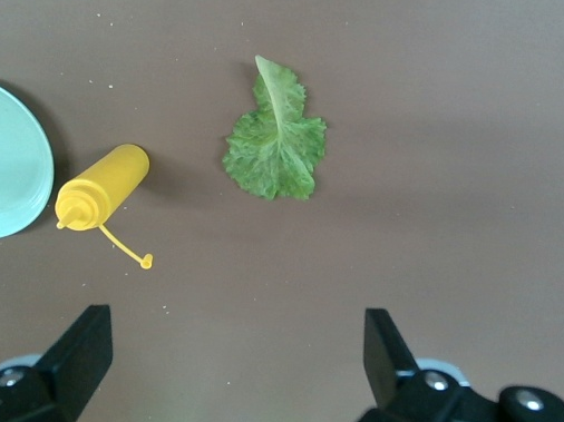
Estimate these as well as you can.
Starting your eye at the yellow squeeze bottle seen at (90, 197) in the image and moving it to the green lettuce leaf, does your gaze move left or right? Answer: right
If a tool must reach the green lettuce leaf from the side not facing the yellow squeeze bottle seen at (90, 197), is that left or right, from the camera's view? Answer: right
